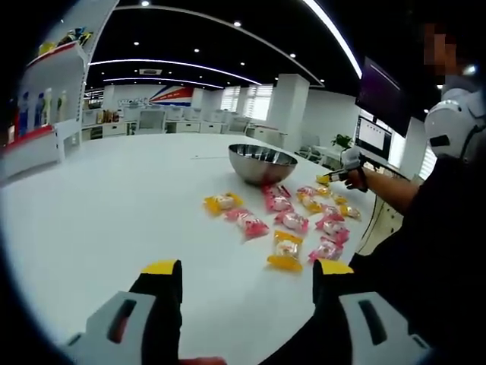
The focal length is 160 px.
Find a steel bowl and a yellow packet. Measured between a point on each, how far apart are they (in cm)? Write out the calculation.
Steel bowl: pixel (260, 165), depth: about 36.6 cm
Yellow packet: pixel (284, 258), depth: about 20.4 cm
Offset across the image: about 15.0 cm
Depth offset = 36.6 - 20.4 = 16.2 cm
Total distance = sqrt(offset across the image^2 + depth offset^2) = sqrt(15.0^2 + 16.2^2) = 22.1 cm
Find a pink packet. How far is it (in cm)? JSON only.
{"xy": [254, 227], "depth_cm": 25.8}
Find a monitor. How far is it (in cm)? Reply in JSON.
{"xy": [372, 96], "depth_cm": 63.5}
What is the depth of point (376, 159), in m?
0.713
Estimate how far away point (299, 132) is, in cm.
446.8
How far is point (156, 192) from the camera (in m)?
0.318
